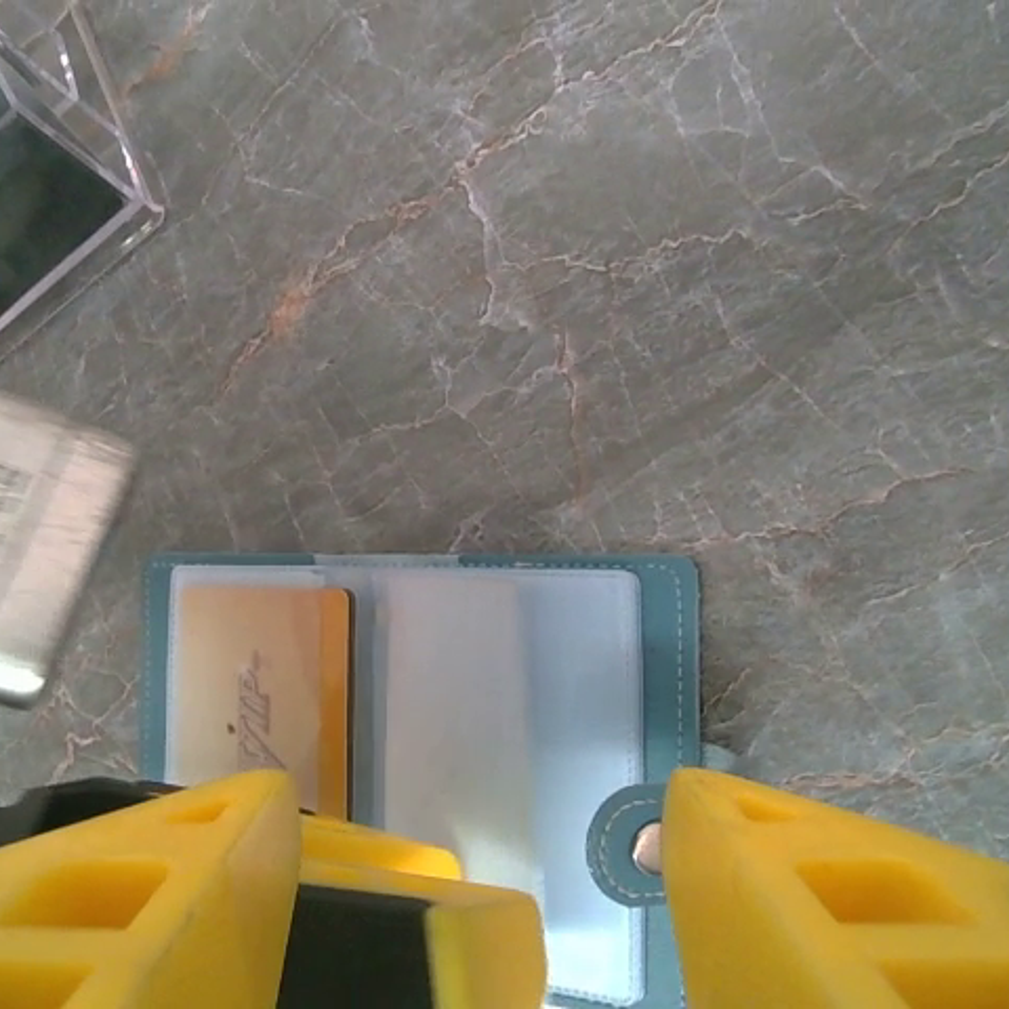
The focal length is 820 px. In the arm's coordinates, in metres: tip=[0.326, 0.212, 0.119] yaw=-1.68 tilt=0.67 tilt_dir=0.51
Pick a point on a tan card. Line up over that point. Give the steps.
Tan card: pixel (263, 682)
Spot straight below the gripper: (663, 690)
Offset right in the picture ≈ -0.104 m
Offset up in the picture ≈ -0.003 m
Picture right, in the arm's axes = (cos(yaw), sin(yaw)) = (cos(-1.68), sin(-1.68)) = (-0.109, -0.994)
Picture up, in the arm's axes = (-sin(yaw), cos(yaw)) = (0.994, -0.109)
Move = offset right × picture right + offset up × picture up = -0.104 × (-0.109, -0.994) + (-0.003) × (0.994, -0.109) = (0.008, 0.104) m
Target = tip + move = (0.326, 0.212) + (0.008, 0.104) = (0.334, 0.316) m
Distance to move = √(0.008² + 0.104²) = 0.104 m
Lined up before moving (within 0.02 m)? 0.104 ≥ 0.02, so no
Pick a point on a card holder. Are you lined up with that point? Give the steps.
Card holder: pixel (511, 717)
Spot straight below the gripper: (663, 690)
Offset right in the picture ≈ -0.034 m
Offset up in the picture ≈ -0.008 m
Picture right, in the arm's axes = (cos(yaw), sin(yaw)) = (cos(-1.68), sin(-1.68)) = (-0.109, -0.994)
Picture up, in the arm's axes = (-sin(yaw), cos(yaw)) = (0.994, -0.109)
Move = offset right × picture right + offset up × picture up = -0.034 × (-0.109, -0.994) + (-0.008) × (0.994, -0.109) = (-0.004, 0.035) m
Target = tip + move = (0.326, 0.212) + (-0.004, 0.035) = (0.322, 0.247) m
Distance to move = √((-0.004)² + 0.035²) = 0.035 m
Lined up (within 0.02 m)? 0.035 ≥ 0.02, so no
